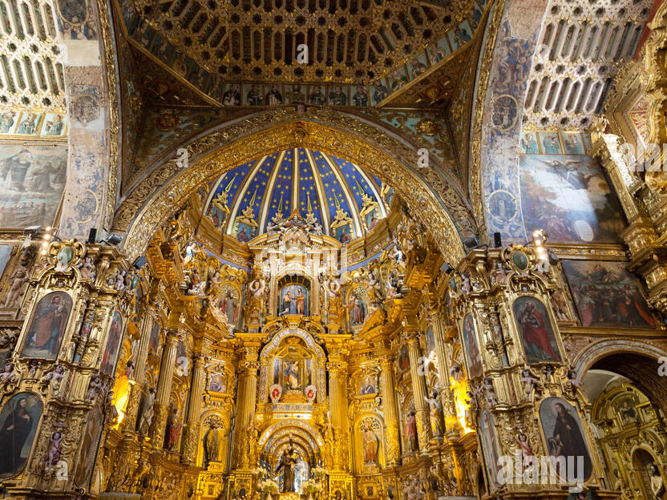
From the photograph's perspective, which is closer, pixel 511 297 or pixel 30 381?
pixel 30 381

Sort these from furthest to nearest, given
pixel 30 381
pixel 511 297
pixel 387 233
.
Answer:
pixel 387 233 > pixel 511 297 > pixel 30 381

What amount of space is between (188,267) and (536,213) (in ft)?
46.6

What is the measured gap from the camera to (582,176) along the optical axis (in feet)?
49.9

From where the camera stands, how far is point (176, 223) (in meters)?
17.3

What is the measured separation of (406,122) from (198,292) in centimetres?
1108

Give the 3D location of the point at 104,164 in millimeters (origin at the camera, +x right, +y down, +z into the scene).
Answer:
(-7023, -2535, 12888)

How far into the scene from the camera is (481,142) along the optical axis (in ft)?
45.9

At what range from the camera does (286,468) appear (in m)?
17.6

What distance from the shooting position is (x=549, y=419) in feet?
30.7

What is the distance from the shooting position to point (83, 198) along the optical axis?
41.2ft

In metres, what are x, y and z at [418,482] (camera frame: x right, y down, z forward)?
(3.07, 8.49, 14.73)

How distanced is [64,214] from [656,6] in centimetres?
1869

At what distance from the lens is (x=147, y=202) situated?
521 inches

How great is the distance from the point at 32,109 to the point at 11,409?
10.6 m

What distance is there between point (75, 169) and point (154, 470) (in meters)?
10.4

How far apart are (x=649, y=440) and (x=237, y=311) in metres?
17.3

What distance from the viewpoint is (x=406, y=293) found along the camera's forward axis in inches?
701

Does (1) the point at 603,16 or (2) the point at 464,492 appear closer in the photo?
(2) the point at 464,492

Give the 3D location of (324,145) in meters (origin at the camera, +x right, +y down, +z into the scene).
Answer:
(-0.41, -3.64, 15.88)

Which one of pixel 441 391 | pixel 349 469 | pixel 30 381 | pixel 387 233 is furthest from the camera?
pixel 387 233

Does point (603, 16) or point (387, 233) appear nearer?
point (603, 16)

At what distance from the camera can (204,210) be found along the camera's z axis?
2163cm
